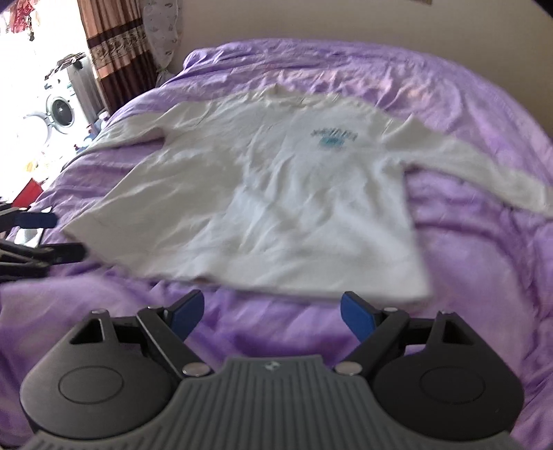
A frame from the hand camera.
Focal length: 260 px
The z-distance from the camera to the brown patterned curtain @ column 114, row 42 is 1113 millimetres.
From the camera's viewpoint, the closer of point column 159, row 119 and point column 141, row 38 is point column 159, row 119.
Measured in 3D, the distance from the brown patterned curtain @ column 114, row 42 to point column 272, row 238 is 1866 millimetres.
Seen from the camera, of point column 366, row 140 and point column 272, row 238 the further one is point column 366, row 140.
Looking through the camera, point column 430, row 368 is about 51 millimetres away.
